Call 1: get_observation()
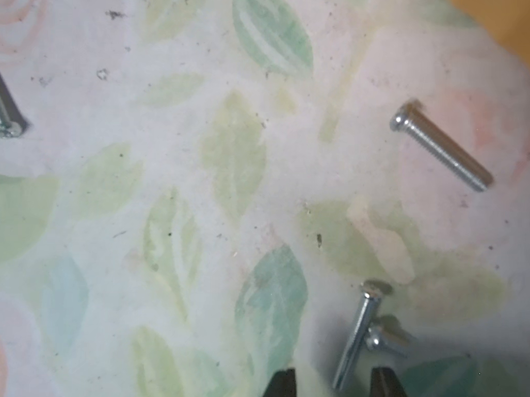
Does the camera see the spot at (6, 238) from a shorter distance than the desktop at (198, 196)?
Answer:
no
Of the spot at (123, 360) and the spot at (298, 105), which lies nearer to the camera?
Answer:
spot at (298, 105)
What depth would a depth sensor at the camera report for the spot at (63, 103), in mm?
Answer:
139
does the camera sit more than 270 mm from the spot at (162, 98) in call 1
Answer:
no
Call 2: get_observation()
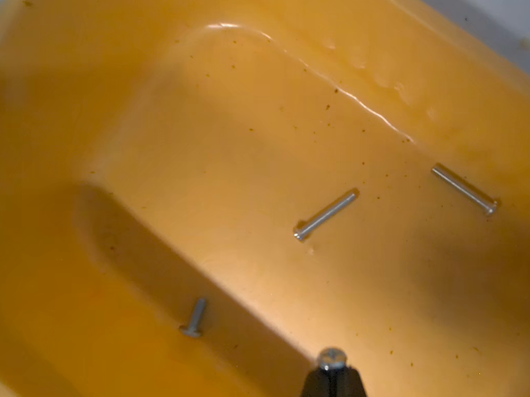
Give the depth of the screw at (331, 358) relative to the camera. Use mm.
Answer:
93
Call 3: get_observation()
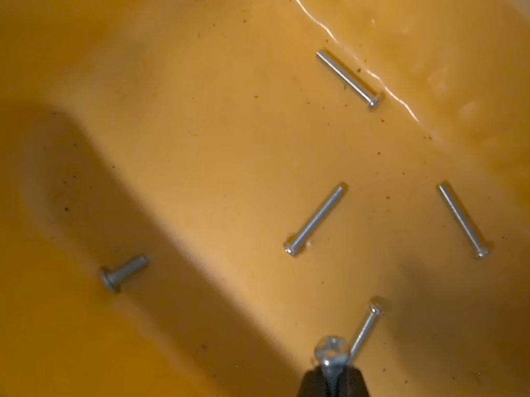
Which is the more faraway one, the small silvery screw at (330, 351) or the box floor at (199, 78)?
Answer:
box floor
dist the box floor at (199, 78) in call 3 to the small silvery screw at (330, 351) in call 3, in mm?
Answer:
116
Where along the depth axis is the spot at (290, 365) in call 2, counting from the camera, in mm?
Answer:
170
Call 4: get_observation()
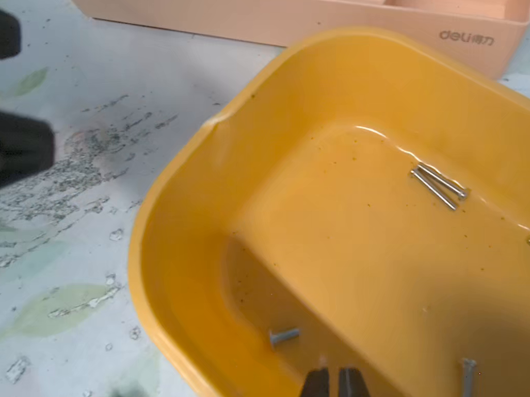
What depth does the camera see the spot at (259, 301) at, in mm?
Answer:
195
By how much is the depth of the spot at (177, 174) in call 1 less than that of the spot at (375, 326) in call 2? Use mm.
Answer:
35
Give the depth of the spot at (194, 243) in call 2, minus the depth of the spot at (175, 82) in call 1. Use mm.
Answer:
56
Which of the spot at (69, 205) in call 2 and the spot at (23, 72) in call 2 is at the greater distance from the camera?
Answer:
spot at (69, 205) in call 2
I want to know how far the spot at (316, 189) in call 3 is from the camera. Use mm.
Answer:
150
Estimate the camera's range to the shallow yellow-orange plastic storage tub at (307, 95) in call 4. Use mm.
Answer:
195
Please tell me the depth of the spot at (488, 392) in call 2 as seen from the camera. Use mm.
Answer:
149
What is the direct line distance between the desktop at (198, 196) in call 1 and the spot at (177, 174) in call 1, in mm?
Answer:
11
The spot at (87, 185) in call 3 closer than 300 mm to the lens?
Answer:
yes
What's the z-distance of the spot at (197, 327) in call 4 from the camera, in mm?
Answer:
159
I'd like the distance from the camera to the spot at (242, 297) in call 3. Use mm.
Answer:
151
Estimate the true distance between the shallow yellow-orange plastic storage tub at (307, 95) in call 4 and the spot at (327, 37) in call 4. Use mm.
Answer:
33
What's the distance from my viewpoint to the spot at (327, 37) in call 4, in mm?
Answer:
171
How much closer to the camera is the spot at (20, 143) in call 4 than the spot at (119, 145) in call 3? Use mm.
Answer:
57
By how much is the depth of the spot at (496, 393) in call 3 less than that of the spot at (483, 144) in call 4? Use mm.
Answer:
27
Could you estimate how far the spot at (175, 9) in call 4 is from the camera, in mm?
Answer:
262
